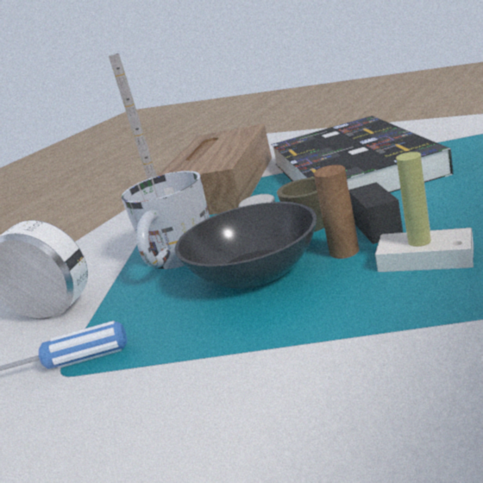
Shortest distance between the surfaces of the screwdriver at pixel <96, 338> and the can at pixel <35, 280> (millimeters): 59
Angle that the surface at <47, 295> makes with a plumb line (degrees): 0
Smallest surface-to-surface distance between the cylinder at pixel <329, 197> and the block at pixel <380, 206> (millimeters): 13
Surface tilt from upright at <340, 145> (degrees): 90
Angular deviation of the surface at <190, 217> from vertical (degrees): 3
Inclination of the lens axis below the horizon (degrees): 23
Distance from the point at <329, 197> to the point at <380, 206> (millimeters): 51
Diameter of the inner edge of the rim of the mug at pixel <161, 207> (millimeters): 73
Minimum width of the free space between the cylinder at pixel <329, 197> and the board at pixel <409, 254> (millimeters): 21
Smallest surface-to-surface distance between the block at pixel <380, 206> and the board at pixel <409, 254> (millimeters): 18
